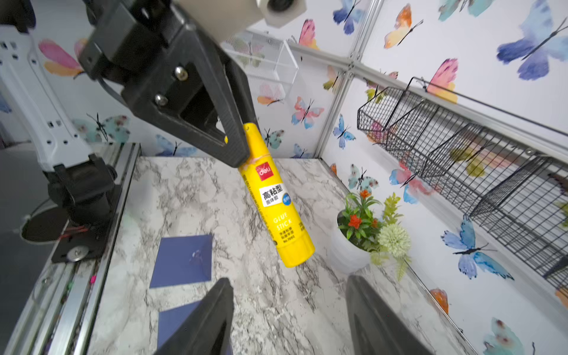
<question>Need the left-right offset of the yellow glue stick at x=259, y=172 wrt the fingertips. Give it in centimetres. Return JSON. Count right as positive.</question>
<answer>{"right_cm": -1.6}</answer>
